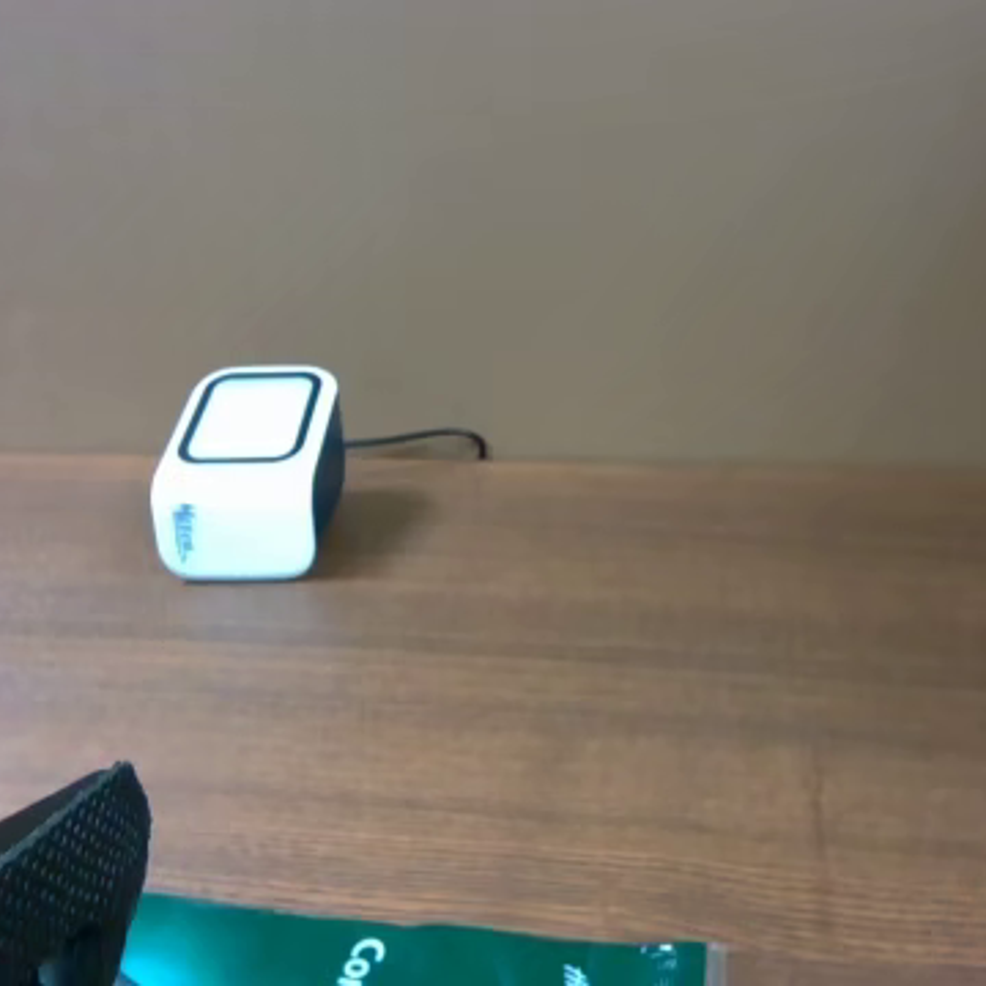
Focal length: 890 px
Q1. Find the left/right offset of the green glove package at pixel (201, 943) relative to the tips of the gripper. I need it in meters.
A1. left 0.118 m

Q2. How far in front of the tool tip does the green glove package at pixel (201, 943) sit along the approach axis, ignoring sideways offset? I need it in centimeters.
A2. 12.2 cm

